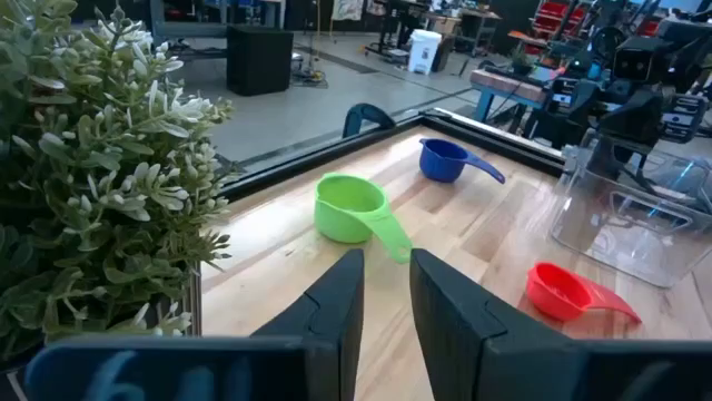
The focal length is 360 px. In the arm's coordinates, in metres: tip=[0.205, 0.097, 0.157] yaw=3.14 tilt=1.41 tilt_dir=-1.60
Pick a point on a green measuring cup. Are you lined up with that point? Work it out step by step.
Green measuring cup: at (352, 221)
Spot straight below the gripper: below the image
Gap right in the image ≈ 0.005 m
Gap up in the image ≈ 0.232 m
Image right, in the arm's axes = (cos(yaw), sin(yaw)) = (cos(3.14), sin(3.14)) = (-1.000, 0.002)
Image up, in the arm's axes = (-sin(yaw), cos(yaw)) = (-0.002, -1.000)
Move = gap right × image right + gap up × image up = 0.005 × (-1.000, 0.002) + 0.232 × (-0.002, -1.000) = (-0.005, -0.232) m
New position = tip + move = (0.205, 0.097) + (-0.005, -0.232) = (0.200, -0.135) m
Distance to move = √((-0.005)² + (-0.232)²) = 0.232 m
Lined up (within 0.02 m)? 0.232 ≥ 0.02, so no
